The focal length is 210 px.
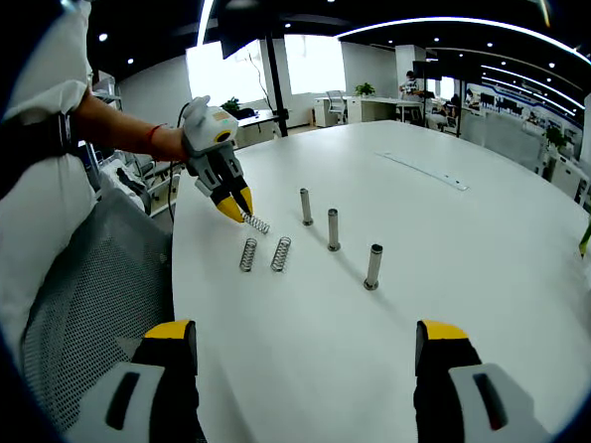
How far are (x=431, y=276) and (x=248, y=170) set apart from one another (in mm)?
526

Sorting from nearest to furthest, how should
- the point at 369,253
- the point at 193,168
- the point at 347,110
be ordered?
the point at 369,253
the point at 193,168
the point at 347,110

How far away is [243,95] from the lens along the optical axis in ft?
12.71

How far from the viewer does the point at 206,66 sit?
3.19 meters

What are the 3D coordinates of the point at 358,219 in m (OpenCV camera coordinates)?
(0.099, -0.004, 0.323)

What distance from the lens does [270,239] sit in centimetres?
31.3

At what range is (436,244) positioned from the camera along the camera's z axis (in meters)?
0.25

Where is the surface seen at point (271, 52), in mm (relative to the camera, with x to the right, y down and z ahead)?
(-134, -845, 790)

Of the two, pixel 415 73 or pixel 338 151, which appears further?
pixel 415 73

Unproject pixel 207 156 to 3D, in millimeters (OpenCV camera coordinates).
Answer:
(-139, -102, 297)

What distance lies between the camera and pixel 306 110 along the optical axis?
4.75m

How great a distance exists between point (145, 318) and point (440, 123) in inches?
184.32

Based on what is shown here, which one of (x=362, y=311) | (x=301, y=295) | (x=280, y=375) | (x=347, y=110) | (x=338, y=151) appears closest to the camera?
(x=280, y=375)

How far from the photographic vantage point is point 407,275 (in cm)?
21.8

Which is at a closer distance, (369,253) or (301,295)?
(301,295)

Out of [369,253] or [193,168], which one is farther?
[193,168]

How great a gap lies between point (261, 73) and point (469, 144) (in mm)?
4491

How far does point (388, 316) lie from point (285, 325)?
0.349 feet

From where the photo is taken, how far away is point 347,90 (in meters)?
4.74

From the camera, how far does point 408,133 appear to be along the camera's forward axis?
2.584ft

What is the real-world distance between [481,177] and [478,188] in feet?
0.31

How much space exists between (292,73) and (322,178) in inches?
197.34

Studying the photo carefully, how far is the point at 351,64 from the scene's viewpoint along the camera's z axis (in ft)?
14.27
